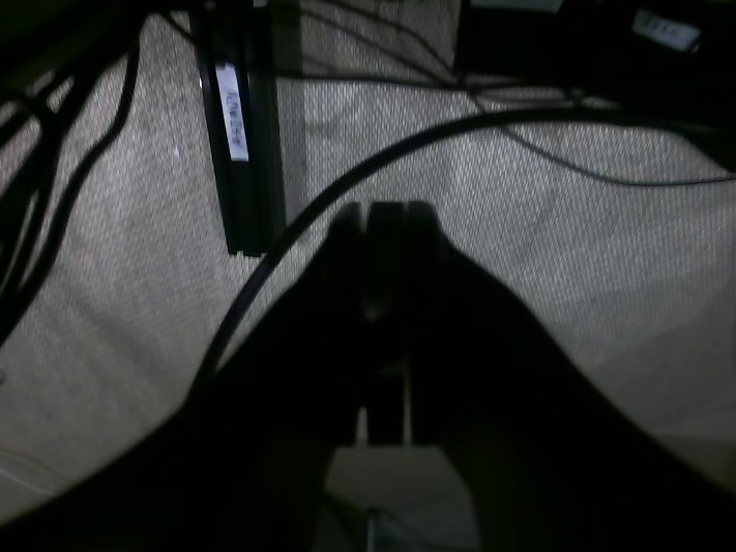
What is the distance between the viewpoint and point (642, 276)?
0.711m

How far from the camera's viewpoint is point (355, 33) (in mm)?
560

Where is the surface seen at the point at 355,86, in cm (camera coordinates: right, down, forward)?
(-1.1, -19.7, 59.5)

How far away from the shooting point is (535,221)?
677 millimetres

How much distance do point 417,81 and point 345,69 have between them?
7.5cm

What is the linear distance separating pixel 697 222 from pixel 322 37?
19.03 inches

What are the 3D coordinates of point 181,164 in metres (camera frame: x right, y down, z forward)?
(-0.205, -0.125, 0.663)

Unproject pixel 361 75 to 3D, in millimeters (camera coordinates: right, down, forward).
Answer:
(-4, -206, 586)

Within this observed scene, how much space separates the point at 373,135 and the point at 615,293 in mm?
389

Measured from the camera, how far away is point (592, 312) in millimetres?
760

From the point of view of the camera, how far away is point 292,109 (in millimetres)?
620

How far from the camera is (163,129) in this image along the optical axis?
63.8 centimetres

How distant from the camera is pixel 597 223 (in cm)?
66.9

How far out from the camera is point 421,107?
0.601m

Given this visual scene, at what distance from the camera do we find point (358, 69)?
583 millimetres

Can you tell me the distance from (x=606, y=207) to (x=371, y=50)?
32.7 centimetres
